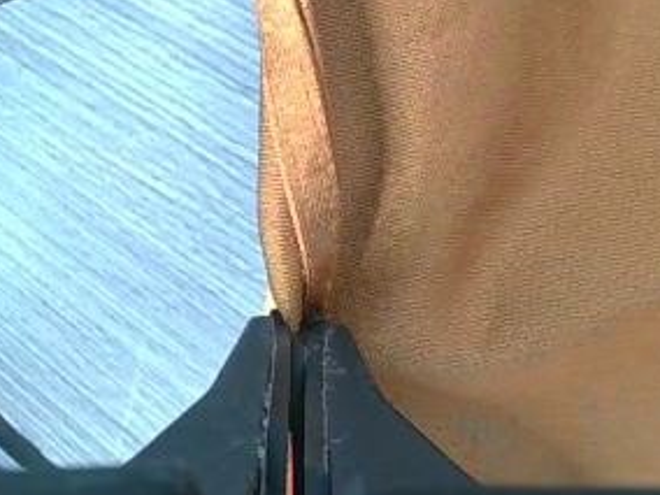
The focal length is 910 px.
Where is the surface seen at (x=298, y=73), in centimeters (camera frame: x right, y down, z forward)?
(-0.5, -2.6, 13.7)

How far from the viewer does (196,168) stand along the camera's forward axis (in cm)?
25.3

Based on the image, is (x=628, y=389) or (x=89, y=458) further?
(x=89, y=458)

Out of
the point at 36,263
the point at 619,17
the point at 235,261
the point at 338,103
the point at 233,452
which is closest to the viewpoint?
the point at 233,452

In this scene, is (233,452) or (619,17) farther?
(619,17)

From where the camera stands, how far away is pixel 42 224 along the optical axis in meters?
0.296

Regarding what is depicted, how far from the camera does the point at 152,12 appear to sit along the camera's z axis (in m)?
0.249

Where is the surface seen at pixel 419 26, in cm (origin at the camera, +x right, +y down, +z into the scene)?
(1.5, -3.7, 15.4)

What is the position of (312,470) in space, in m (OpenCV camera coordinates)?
(-0.002, 0.021, 0.086)

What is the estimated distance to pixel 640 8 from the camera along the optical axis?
0.169m

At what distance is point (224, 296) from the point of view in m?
0.259

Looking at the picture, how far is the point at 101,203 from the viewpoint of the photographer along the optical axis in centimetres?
27.8

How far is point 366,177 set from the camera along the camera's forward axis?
0.503 ft

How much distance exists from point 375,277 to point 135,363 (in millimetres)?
143

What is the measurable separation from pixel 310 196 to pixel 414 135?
1.26 inches

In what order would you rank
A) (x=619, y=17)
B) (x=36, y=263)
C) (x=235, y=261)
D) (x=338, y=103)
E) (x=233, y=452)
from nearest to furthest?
(x=233, y=452) < (x=338, y=103) < (x=619, y=17) < (x=235, y=261) < (x=36, y=263)

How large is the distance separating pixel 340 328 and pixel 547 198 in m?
0.060

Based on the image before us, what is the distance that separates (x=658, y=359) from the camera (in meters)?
0.181

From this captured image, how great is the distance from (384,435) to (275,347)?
3.4 cm

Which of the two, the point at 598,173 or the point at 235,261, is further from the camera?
the point at 235,261

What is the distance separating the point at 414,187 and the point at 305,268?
0.035m

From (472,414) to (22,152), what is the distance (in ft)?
0.596

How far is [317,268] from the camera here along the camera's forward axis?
5.38 inches
